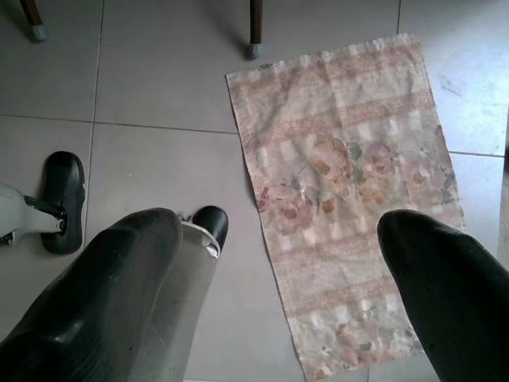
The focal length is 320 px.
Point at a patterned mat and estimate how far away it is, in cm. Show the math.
Location: (342, 199)
Edge pixels: (320, 52), (397, 357)
Apparent span = √((397 - 320)² + (357 - 52)²) = 315 px
Physical span ≈ 62.6 cm
Distance = focal length · physical span / apparent span = 320 · 62.6 / 315 = 63.6 cm
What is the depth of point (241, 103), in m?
0.629
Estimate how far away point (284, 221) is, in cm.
63.0
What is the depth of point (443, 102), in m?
0.641
